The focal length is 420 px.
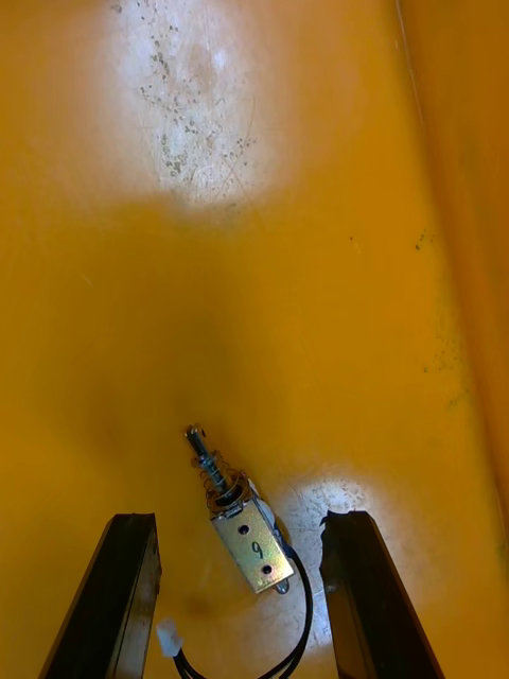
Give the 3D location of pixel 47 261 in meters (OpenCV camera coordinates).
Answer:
(-0.051, -0.017, 0.107)

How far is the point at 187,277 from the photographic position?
0.113m

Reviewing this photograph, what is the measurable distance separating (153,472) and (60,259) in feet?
0.214

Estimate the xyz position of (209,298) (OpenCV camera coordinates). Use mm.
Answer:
(-10, -8, 115)

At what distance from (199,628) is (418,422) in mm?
98

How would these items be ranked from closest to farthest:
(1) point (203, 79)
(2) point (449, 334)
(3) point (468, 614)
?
(1) point (203, 79), (2) point (449, 334), (3) point (468, 614)

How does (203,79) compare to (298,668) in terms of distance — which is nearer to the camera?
(203,79)

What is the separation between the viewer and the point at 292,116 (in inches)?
4.29

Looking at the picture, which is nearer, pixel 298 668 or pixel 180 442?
pixel 180 442

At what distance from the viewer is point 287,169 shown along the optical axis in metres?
0.112

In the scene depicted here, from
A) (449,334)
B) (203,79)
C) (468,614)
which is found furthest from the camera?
(468,614)

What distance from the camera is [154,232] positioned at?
10.9 centimetres

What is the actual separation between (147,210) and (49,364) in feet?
0.160

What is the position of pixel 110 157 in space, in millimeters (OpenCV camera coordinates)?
(-34, -43, 104)

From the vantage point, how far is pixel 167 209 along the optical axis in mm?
109

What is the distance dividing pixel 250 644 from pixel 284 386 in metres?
0.092

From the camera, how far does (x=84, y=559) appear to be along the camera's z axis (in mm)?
124

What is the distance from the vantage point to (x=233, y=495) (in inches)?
4.52

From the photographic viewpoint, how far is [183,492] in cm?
12.5

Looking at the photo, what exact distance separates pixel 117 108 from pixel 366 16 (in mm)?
69

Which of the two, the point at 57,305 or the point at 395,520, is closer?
the point at 57,305

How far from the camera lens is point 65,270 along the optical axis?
4.24 inches

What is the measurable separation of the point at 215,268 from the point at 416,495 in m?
0.100
